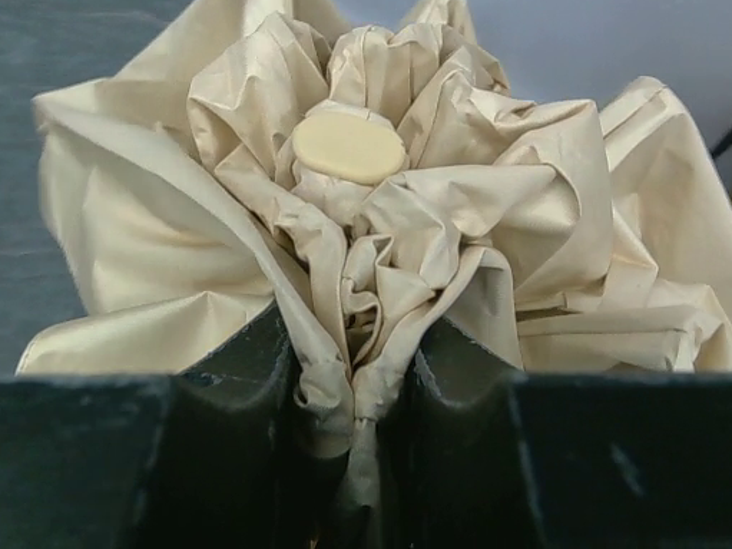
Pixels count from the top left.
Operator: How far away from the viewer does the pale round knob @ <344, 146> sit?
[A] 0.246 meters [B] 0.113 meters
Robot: [B] 0.113 meters
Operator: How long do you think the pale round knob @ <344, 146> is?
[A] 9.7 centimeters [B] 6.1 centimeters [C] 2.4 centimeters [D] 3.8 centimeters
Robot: [C] 2.4 centimeters
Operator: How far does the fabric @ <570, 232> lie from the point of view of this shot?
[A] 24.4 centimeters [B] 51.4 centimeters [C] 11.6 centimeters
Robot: [C] 11.6 centimeters
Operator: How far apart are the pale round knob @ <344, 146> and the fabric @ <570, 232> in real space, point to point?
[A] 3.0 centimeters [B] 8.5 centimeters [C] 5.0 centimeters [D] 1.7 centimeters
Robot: [C] 5.0 centimeters
